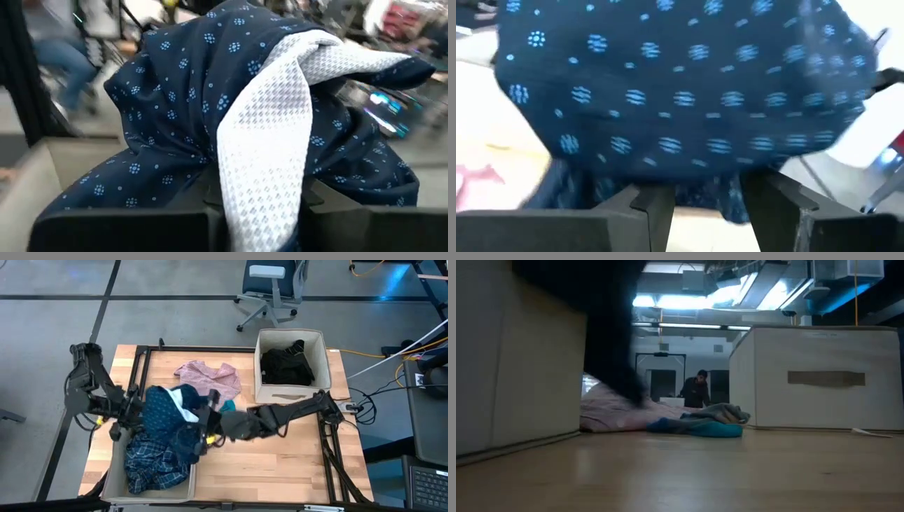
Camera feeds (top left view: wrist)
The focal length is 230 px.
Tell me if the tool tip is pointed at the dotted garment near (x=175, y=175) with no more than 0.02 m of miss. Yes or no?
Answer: no
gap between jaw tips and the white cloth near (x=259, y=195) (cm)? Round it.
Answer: 4
